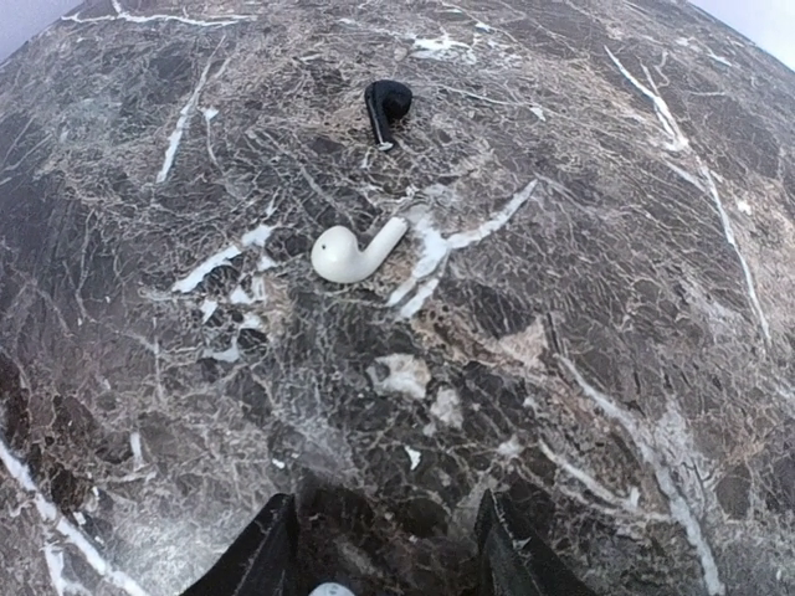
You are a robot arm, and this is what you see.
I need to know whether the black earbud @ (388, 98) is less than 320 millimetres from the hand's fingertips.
yes
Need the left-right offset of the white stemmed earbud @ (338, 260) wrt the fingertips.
left: 14 millimetres
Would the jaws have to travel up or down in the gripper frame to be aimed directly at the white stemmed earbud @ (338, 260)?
up
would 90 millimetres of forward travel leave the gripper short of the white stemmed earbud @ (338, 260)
no
